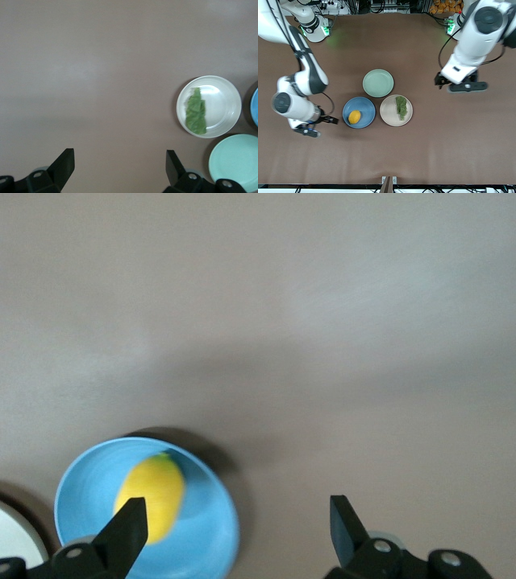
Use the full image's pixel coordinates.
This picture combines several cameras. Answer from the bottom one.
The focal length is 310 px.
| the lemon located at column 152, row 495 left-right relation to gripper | left |
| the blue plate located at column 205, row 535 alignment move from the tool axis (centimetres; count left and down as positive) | [4.8, 12.6] |
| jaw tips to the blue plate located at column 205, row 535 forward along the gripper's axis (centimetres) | 16.9 |
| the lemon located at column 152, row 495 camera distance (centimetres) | 28.9 |
